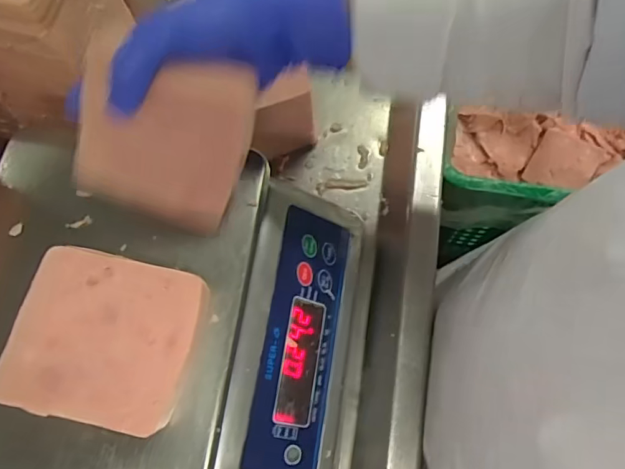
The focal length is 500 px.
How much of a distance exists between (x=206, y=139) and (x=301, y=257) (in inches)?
4.86

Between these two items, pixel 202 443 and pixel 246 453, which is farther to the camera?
pixel 246 453

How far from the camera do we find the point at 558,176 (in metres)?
0.79

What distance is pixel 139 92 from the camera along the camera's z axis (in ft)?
0.88

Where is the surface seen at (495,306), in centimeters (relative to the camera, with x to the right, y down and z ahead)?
(11.4, 4.5, 30.8)

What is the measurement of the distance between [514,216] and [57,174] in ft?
1.64

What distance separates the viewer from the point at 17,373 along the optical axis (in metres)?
0.26

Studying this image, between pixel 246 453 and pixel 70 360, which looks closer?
pixel 70 360

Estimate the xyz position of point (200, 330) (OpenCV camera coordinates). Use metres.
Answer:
(-0.067, 0.057, 0.295)

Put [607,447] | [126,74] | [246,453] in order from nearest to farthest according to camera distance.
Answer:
[607,447] → [126,74] → [246,453]

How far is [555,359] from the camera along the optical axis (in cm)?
21.9

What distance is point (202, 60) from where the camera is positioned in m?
0.27

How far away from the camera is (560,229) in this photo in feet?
0.85

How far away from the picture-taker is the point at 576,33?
0.27 meters

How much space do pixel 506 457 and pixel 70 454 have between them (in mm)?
232

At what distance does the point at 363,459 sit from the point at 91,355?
0.24 m

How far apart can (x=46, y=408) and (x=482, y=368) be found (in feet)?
0.80

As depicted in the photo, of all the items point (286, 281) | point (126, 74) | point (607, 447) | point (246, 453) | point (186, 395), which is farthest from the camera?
point (286, 281)

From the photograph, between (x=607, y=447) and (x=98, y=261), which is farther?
(x=98, y=261)

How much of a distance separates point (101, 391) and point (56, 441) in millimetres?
52

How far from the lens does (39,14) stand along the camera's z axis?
0.31 metres

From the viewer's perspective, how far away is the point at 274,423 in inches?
13.22

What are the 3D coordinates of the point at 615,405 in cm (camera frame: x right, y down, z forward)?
(11.0, 6.2, 18.1)
